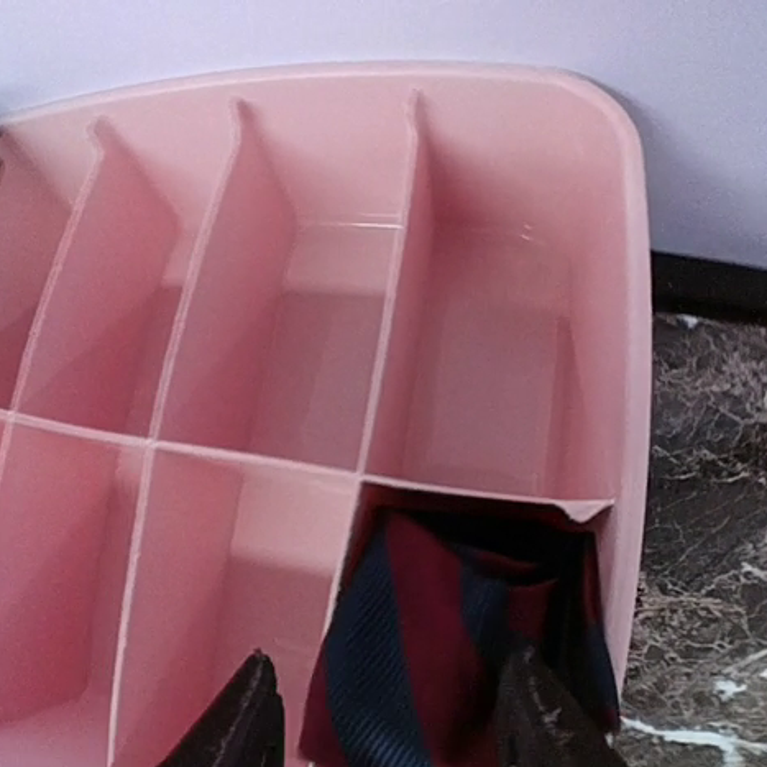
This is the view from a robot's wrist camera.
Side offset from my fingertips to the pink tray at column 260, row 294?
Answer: 4.7 centimeters to the left or so.
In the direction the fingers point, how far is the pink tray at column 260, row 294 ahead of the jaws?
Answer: That'd be 13.2 centimeters.
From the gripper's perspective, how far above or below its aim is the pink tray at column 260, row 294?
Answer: 3.5 centimeters up in the tool frame.
